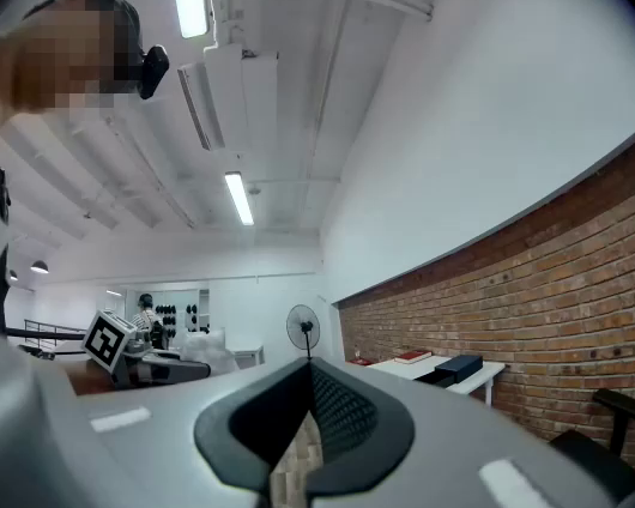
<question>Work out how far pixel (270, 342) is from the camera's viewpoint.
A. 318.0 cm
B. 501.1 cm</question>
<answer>A.</answer>
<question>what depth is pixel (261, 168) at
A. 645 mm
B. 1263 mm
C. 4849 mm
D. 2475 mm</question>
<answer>D.</answer>
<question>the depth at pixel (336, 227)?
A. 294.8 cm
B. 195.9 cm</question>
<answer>A.</answer>
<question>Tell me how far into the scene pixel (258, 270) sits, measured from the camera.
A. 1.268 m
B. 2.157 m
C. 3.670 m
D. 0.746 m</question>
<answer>C.</answer>
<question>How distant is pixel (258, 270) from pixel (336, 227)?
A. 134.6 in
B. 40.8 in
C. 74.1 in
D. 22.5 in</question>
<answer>C.</answer>
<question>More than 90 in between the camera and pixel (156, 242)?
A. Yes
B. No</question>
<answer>A.</answer>
